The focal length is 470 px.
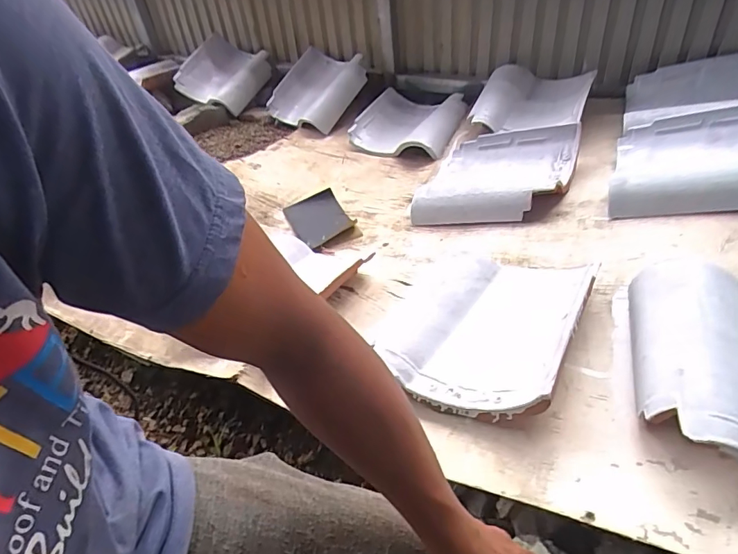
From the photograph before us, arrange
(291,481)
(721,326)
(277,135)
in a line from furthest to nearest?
(277,135), (721,326), (291,481)

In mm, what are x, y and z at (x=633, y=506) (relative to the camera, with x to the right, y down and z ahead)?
(272, 236, 489)

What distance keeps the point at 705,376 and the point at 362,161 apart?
43.14 inches

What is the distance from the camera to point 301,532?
396mm

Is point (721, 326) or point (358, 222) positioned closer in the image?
point (721, 326)

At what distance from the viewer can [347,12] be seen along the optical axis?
185.9cm

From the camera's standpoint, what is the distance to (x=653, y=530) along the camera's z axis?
467 mm

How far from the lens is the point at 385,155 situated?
1.407 metres

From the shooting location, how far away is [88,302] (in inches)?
9.37

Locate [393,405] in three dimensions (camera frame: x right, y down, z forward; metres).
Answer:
(0.018, 0.096, 0.355)

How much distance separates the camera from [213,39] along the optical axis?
2.144 m

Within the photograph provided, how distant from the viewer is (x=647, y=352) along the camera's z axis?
593mm

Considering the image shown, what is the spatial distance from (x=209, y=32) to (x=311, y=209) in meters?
1.513

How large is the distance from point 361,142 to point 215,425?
975mm

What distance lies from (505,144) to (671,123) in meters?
0.348

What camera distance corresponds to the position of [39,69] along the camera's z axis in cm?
17.0

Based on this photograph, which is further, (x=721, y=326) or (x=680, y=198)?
(x=680, y=198)

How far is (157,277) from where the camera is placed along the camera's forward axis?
0.763ft

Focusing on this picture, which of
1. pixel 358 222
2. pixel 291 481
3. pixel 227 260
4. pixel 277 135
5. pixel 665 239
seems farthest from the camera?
pixel 277 135

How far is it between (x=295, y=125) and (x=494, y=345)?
1.239 meters

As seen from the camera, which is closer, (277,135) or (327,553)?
(327,553)

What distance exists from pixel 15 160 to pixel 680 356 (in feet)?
2.060

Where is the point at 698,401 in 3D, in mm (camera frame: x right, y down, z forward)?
(346, 130, 498)
